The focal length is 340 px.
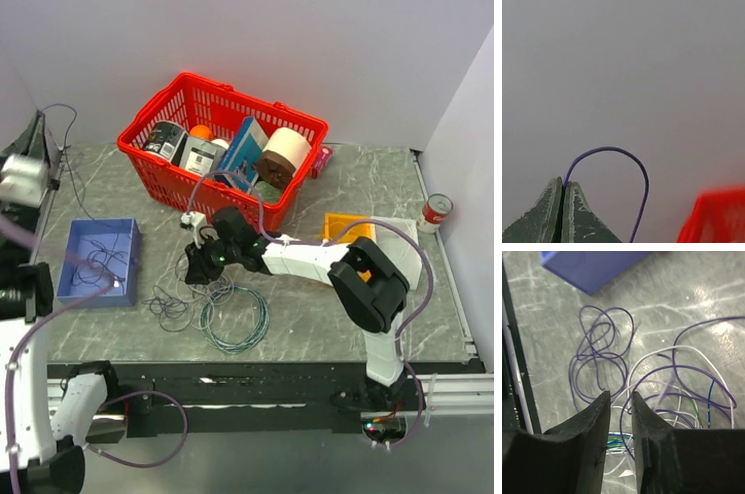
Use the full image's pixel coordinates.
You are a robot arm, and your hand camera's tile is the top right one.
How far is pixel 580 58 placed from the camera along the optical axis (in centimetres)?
60.1

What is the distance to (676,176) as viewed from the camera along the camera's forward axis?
0.643 metres

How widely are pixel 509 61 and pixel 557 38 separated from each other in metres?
0.101

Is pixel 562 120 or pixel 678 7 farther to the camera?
pixel 562 120

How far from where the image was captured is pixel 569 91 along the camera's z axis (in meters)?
0.619

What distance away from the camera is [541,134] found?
0.644 m

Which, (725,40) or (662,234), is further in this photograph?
(662,234)

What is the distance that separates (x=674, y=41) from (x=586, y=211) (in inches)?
20.06

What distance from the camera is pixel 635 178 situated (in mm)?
674

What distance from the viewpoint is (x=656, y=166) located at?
2.106 feet

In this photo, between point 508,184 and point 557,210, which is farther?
point 508,184

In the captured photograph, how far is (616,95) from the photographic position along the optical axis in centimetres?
61.1

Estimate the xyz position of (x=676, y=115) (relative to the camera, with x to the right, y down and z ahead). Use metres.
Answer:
(0.091, -0.010, 0.611)

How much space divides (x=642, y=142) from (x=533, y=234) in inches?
21.75

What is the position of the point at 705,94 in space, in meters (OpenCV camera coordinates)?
(0.135, -0.045, 0.597)

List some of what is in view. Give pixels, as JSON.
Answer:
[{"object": "thin purple wire", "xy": [647, 182]}]

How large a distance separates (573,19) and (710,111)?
282 millimetres

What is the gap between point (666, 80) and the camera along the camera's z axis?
596mm
